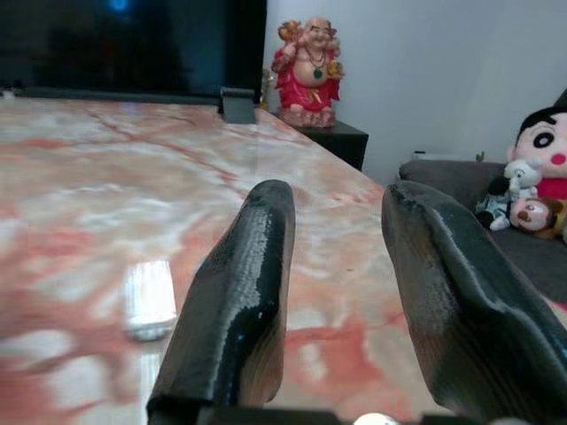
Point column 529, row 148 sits 1024 mm from the camera.
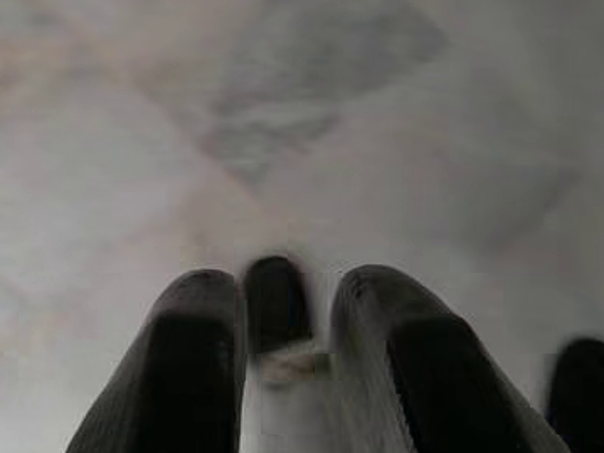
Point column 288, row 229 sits 667 mm from the camera.
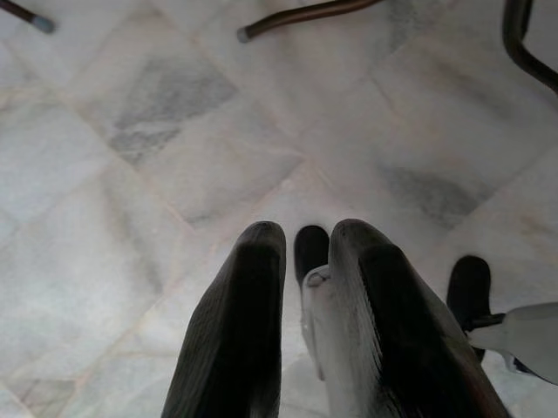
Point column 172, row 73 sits 675 mm from the camera.
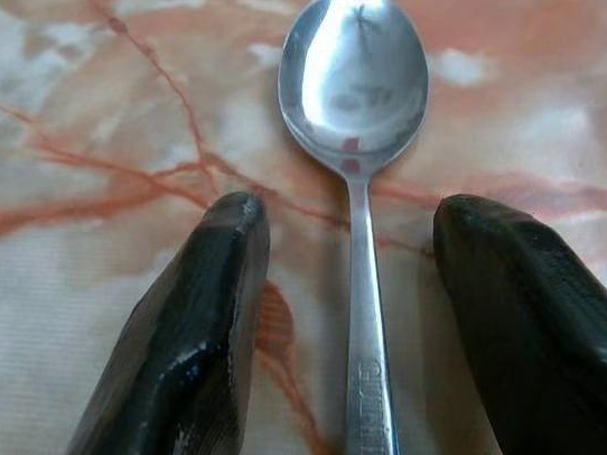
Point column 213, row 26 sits 155 mm from the camera.
